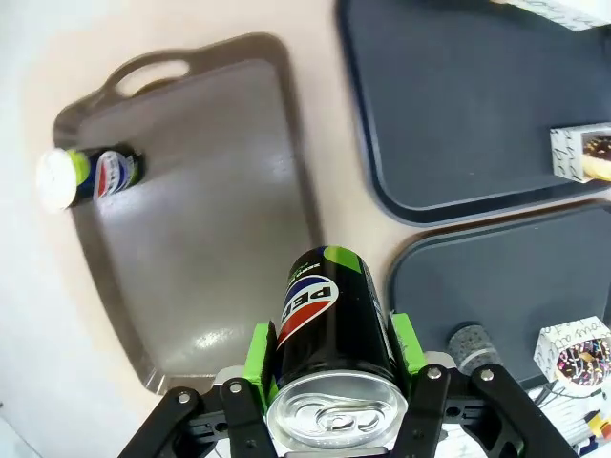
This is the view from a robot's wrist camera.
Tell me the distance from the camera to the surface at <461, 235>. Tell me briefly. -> 33.3 cm or so.
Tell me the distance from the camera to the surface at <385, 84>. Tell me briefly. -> 29.7 cm or so.
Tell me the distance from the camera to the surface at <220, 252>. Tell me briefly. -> 36.2 cm or so.
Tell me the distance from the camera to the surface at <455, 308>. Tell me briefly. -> 36.2 cm or so.
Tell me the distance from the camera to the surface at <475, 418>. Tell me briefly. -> 8.9 cm or so.
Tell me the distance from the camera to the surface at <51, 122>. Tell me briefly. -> 33.6 cm or so.
